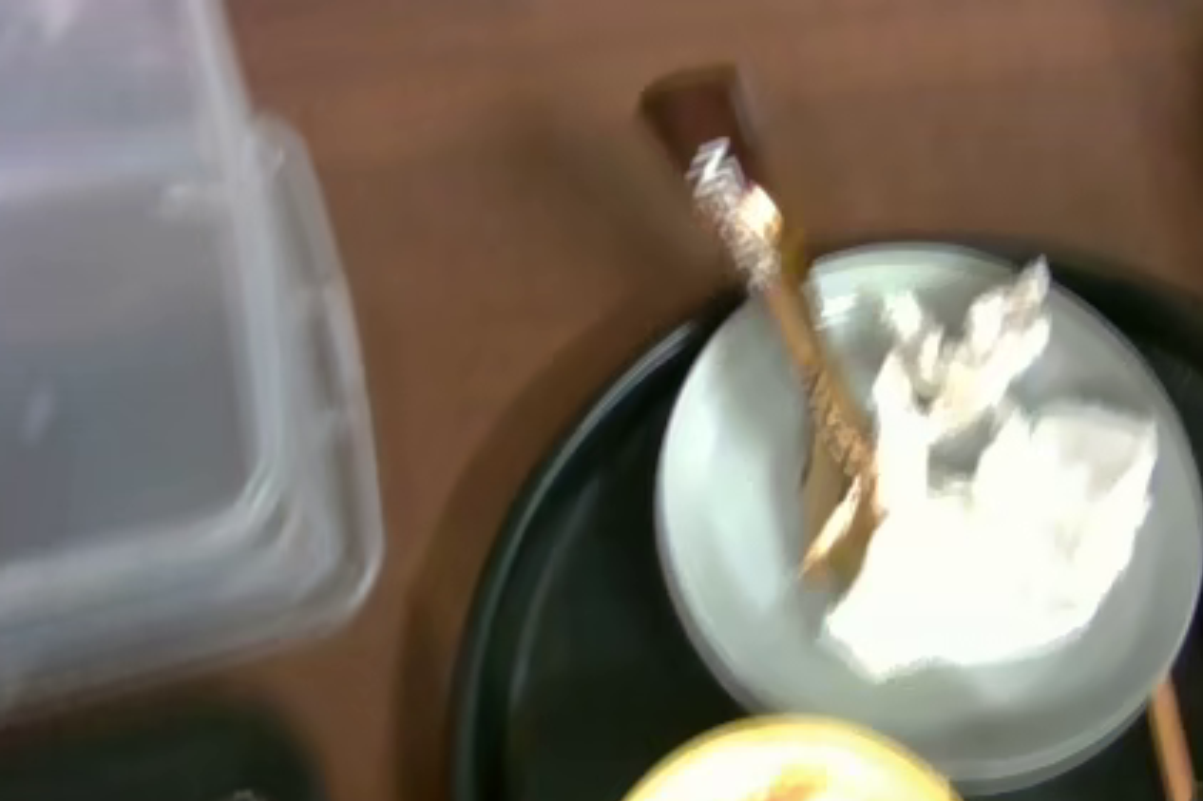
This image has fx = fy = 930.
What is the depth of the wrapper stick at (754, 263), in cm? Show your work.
Real size ≈ 16.6 cm
Edge pixels: (686, 72), (860, 558)
Size in pixels = √((860 - 686)² + (558 - 72)²) = 516 px
Depth = focal length · real size / size in pixels = 930 · 16.6 / 516 = 29.9 cm
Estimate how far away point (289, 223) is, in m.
0.33
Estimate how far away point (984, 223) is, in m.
0.38
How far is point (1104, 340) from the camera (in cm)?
33.9
